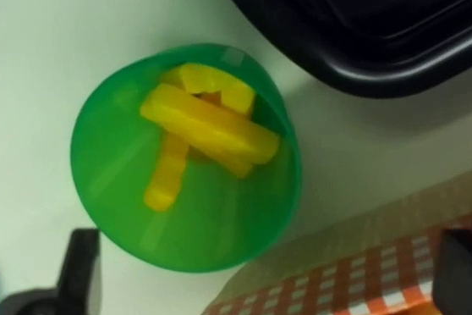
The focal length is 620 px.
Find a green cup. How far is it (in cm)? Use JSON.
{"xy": [227, 218], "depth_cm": 24.4}
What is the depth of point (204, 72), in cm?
23.1
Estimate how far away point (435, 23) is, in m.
0.23
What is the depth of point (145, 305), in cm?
33.2
